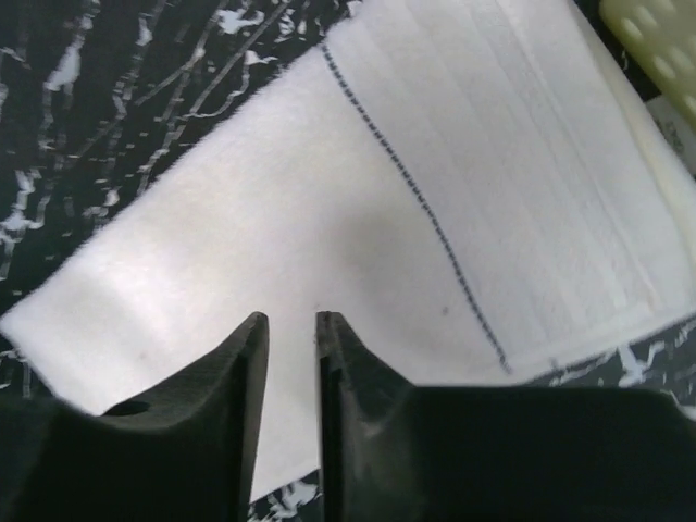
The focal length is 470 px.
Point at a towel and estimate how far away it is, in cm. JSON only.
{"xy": [443, 190], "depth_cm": 18.3}
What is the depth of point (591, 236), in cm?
16.9
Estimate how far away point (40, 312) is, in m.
0.25
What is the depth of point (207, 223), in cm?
21.0
